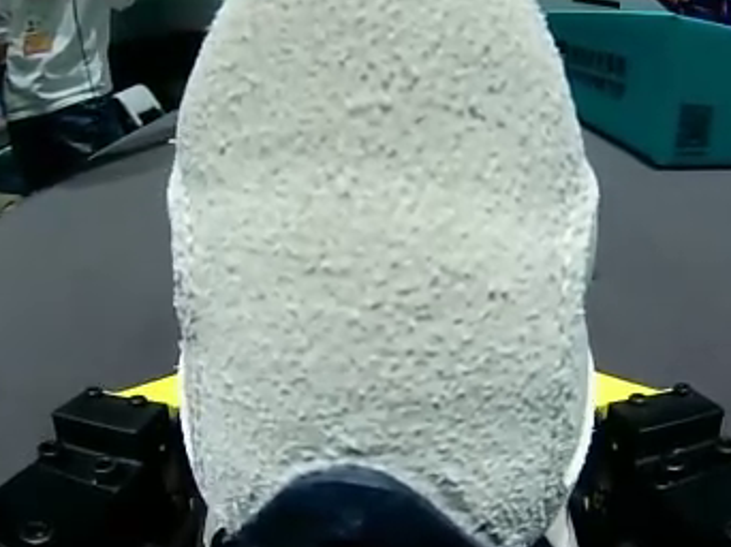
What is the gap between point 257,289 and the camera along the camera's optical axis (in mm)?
64

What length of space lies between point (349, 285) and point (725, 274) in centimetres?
23.4

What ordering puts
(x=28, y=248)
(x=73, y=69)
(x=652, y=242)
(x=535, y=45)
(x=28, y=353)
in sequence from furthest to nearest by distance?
(x=73, y=69), (x=28, y=248), (x=652, y=242), (x=28, y=353), (x=535, y=45)

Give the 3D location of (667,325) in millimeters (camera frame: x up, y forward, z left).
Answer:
(-28, 166, -130)

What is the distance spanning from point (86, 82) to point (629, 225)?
1.341 m

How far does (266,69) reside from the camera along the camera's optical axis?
0.199 ft

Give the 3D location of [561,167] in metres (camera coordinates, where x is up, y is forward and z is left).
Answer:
(0.015, 0.063, -0.030)

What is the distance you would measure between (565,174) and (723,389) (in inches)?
5.41

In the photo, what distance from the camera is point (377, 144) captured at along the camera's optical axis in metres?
0.060

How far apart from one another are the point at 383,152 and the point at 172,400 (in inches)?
2.83

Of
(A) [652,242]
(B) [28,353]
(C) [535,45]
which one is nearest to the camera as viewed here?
(C) [535,45]

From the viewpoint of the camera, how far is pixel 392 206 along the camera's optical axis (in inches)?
2.40

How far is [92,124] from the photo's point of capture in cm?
106.7

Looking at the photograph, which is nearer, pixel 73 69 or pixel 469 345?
pixel 469 345

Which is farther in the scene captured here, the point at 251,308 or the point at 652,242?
the point at 652,242

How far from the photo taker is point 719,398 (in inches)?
4.94

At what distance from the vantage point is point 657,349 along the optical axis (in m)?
0.156

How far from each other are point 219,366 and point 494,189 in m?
0.048

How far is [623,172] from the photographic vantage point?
335 mm

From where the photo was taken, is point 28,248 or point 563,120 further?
point 28,248

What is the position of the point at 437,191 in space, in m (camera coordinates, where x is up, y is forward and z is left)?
(0.011, 0.061, -0.010)

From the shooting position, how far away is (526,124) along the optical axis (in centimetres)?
6.1

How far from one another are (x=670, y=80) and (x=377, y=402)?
396mm
